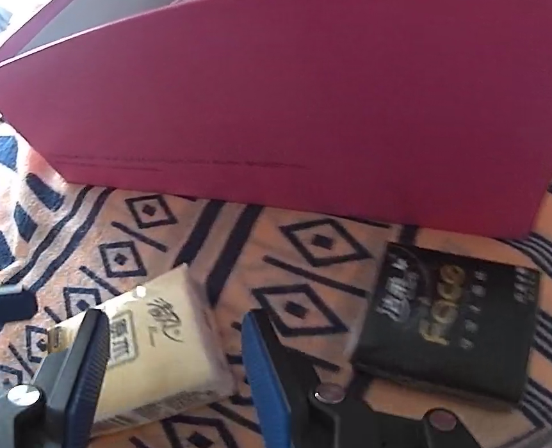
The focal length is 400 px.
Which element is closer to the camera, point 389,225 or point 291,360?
point 291,360

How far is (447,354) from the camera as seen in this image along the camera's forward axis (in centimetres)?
11.1

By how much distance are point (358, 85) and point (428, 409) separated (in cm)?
10.6

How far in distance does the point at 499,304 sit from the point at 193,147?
0.14 m

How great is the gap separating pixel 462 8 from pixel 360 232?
10.4 centimetres

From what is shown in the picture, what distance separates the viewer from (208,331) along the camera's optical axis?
137mm

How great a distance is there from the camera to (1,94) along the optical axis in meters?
0.18

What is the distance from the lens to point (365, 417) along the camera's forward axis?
7.3cm

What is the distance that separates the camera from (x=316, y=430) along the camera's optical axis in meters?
0.07

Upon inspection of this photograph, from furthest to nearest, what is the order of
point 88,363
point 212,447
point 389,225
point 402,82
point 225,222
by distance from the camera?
point 225,222 → point 389,225 → point 212,447 → point 402,82 → point 88,363

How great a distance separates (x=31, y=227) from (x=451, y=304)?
0.25m

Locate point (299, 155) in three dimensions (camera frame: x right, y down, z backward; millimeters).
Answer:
(9, -26, -148)

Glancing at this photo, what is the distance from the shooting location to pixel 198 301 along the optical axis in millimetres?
145

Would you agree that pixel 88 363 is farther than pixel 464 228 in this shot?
No

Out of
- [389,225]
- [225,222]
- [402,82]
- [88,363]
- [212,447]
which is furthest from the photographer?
[225,222]

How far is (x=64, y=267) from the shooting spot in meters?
0.20

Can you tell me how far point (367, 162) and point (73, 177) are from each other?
0.647 feet

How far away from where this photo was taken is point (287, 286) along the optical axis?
162 millimetres

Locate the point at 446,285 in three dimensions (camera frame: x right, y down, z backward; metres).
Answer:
(0.058, 0.020, -0.123)

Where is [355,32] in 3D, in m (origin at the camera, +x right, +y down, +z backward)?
(0.024, -0.050, -0.095)

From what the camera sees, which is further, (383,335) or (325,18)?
(383,335)

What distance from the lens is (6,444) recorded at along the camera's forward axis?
0.05m

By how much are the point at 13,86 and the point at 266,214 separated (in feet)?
0.49
